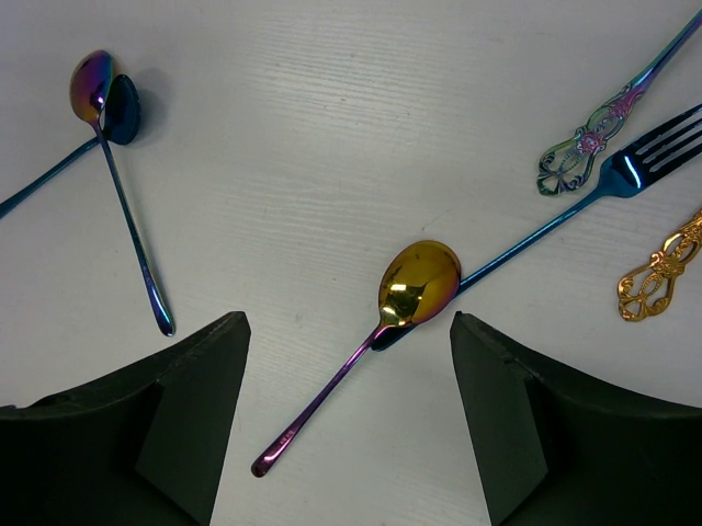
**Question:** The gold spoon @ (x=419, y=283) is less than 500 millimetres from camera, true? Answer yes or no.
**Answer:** yes

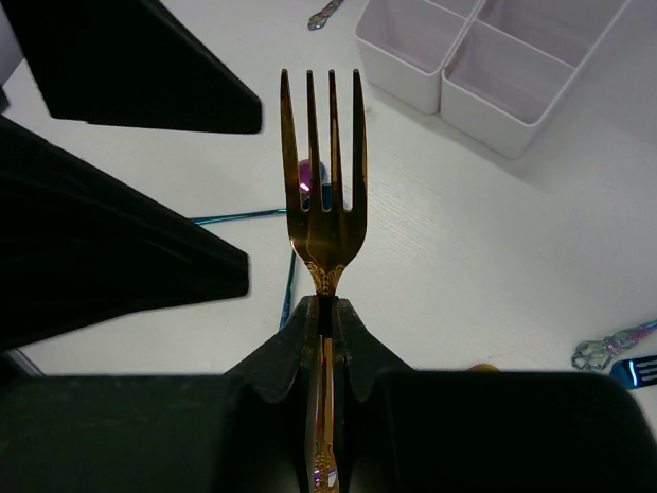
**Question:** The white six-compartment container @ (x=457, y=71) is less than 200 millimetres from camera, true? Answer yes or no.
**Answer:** no

